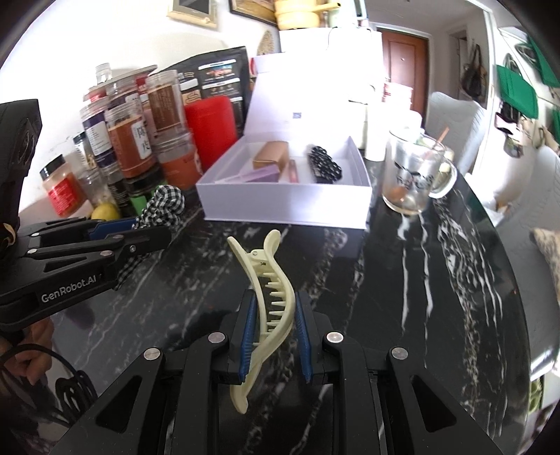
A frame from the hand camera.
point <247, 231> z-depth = 10.8 inches
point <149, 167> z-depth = 11.3 inches
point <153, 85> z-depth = 9.4 inches
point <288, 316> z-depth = 4.0 inches
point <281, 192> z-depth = 9.8 inches
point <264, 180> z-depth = 11.3 inches
